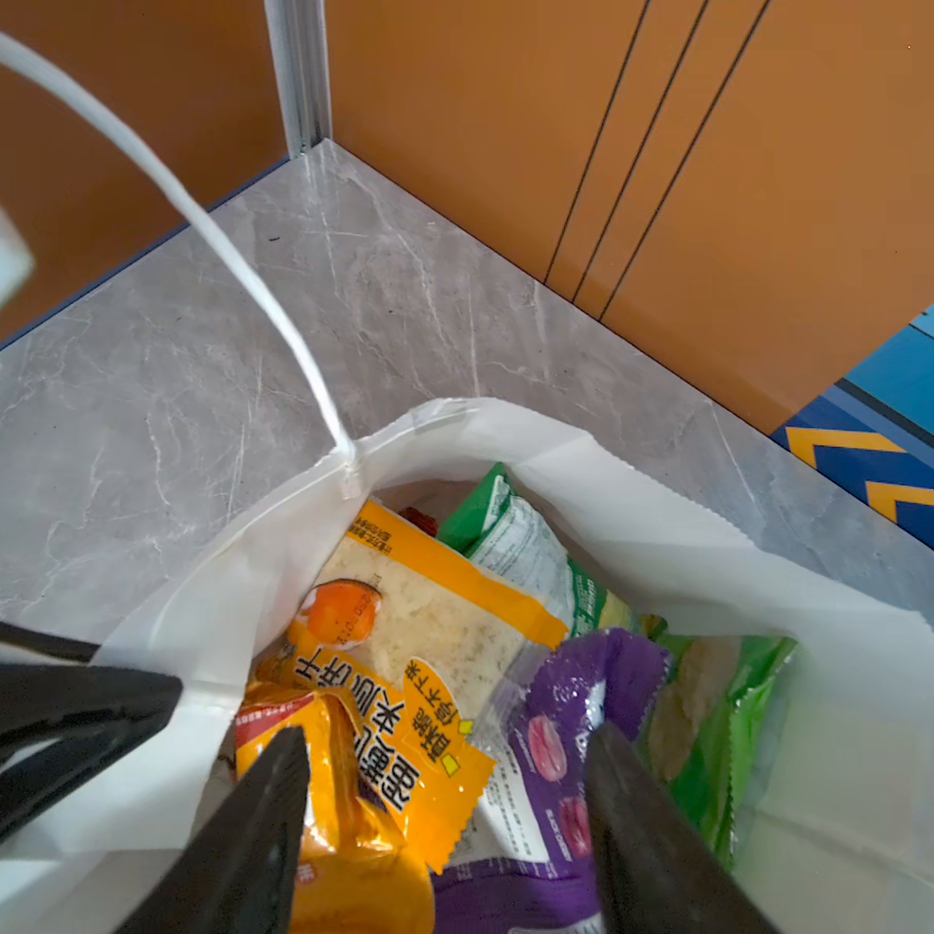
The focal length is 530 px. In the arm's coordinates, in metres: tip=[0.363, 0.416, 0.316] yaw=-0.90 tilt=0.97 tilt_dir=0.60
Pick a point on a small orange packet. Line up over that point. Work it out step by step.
Small orange packet: at (347, 808)
Where the gripper would land: (416, 754)
Error right in the picture ≈ -0.021 m
Error up in the picture ≈ -0.013 m
Picture right, in the arm's axes = (cos(yaw), sin(yaw)) = (cos(-0.90), sin(-0.90)) = (0.622, -0.783)
Picture up, in the arm's axes = (-sin(yaw), cos(yaw)) = (0.783, 0.622)
Move = error right * picture right + error up * picture up = -0.021 * (0.622, -0.783) + (-0.013) * (0.783, 0.622) = (-0.023, 0.008) m
New position = tip + move = (0.363, 0.416) + (-0.023, 0.008) = (0.340, 0.424) m
Distance to move = sqrt((-0.023)^2 + 0.008^2) = 0.024 m
Lined up to begin with (within 0.02 m)? 0.024 >= 0.02, so no
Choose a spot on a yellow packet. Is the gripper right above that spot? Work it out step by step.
Yellow packet: at (426, 623)
Where the gripper would land: (416, 754)
Error right in the picture ≈ 0.003 m
Error up in the picture ≈ 0.037 m
Picture right, in the arm's axes = (cos(yaw), sin(yaw)) = (cos(-0.90), sin(-0.90)) = (0.622, -0.783)
Picture up, in the arm's axes = (-sin(yaw), cos(yaw)) = (0.783, 0.622)
Move = error right * picture right + error up * picture up = 0.003 * (0.622, -0.783) + 0.037 * (0.783, 0.622) = (0.031, 0.021) m
New position = tip + move = (0.363, 0.416) + (0.031, 0.021) = (0.394, 0.437) m
Distance to move = sqrt(0.031^2 + 0.021^2) = 0.037 m
Lined up (within 0.02 m)? 0.037 >= 0.02, so no
